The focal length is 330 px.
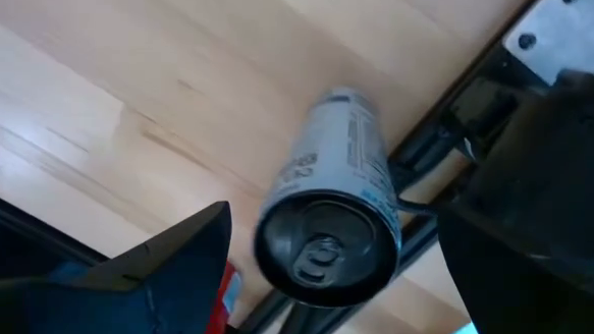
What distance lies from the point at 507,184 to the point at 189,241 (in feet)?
0.377

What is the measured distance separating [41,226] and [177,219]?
0.547 feet

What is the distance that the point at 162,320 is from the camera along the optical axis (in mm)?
68

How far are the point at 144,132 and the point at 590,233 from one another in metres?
0.299

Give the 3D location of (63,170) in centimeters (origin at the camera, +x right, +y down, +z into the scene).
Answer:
(-22.7, 0.3, 32.6)

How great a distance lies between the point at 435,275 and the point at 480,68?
185 mm

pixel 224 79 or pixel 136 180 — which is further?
pixel 136 180

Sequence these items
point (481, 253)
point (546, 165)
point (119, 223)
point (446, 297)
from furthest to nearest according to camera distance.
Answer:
point (119, 223), point (446, 297), point (546, 165), point (481, 253)

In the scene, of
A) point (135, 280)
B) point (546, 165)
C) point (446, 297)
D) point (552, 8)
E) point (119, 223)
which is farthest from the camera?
point (119, 223)

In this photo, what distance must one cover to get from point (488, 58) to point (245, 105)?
17.4cm

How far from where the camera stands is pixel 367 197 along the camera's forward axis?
11.4cm

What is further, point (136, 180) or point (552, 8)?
point (136, 180)

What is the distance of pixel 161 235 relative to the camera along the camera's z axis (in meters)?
0.080

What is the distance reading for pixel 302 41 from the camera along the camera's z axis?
0.235 metres

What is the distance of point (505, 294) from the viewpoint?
0.075 metres

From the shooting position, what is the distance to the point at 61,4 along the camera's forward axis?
9.98 inches

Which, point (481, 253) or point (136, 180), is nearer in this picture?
point (481, 253)

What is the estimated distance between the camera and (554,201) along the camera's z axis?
104 millimetres

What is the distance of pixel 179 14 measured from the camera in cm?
24.1

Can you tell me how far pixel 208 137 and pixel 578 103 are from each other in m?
0.244

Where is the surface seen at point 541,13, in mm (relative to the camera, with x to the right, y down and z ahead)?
(140, -88, 183)

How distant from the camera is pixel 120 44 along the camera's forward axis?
0.850ft

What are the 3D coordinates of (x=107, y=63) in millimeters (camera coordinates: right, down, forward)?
(-152, -83, 268)
